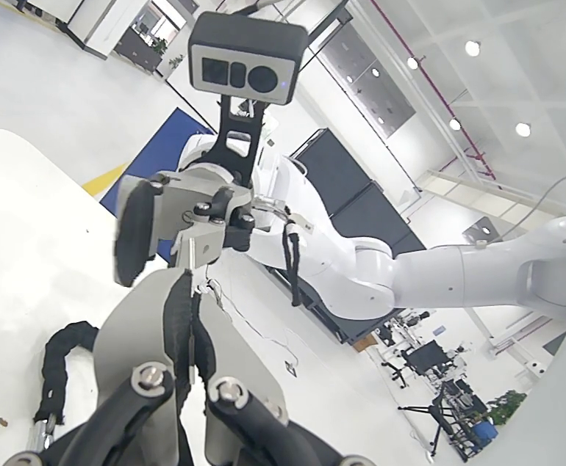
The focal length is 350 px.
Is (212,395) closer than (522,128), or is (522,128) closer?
(212,395)

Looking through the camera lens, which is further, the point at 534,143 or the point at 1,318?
the point at 534,143

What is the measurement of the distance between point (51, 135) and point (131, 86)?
149.62 inches

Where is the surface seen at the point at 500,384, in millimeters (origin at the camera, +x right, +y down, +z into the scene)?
(3476, 2413, 6095)

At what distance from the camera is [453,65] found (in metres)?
6.336

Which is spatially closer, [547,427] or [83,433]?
[83,433]

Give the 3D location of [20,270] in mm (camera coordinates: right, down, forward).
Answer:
(-306, 37, 358)

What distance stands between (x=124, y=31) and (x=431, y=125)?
5.696 metres

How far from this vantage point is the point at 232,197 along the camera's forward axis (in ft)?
0.780

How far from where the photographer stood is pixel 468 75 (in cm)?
627.6

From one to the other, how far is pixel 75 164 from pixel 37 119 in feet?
1.477

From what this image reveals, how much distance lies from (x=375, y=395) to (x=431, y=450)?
103.9cm

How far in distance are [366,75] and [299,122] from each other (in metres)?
1.371

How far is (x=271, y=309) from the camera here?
11.707 ft

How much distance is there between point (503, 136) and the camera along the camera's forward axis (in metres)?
6.718

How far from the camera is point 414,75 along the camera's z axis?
7.112 meters

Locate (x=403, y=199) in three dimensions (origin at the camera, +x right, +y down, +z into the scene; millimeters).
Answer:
(2292, -598, 7786)

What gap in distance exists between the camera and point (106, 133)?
3.308 metres

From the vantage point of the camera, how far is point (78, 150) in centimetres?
247.2

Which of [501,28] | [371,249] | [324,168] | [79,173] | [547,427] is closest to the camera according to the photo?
[547,427]

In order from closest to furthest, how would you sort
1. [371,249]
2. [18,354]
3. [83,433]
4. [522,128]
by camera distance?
[83,433] < [18,354] < [371,249] < [522,128]

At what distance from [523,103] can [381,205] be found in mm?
2975

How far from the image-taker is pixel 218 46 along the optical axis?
21.5 centimetres
